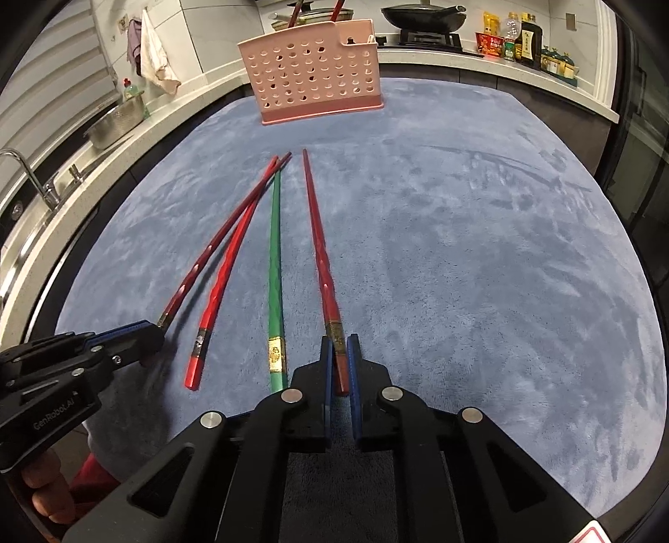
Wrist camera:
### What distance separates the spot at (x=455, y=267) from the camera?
Around 14.6cm.

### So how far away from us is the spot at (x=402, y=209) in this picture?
Around 18.2cm.

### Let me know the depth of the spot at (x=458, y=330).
Around 12.5cm.

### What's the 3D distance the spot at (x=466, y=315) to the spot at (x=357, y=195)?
Around 12.4cm.

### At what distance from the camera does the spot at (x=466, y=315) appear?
Around 12.8cm.

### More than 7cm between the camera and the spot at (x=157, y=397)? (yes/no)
Yes.

